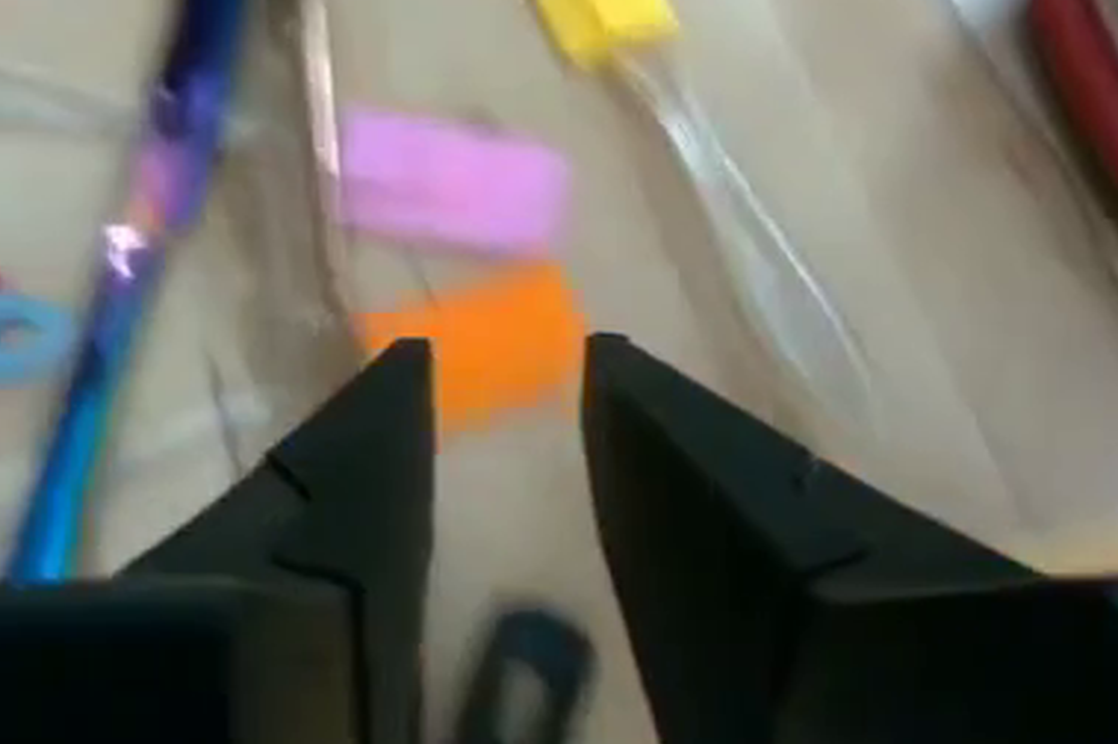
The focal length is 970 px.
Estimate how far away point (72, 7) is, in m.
0.277
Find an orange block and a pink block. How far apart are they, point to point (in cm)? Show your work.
Orange block: pixel (488, 341), depth ≈ 24.7 cm
Pink block: pixel (449, 184), depth ≈ 25.7 cm
Offset in the image plane ≈ 4.2 cm
Depth offset = 25.7 - 24.7 = 1.0 cm
Distance = sqrt(offset in the image plane^2 + depth offset^2) = sqrt(4.2^2 + 1.0^2) = 4.3 cm
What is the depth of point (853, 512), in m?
0.067
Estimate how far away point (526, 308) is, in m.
0.249
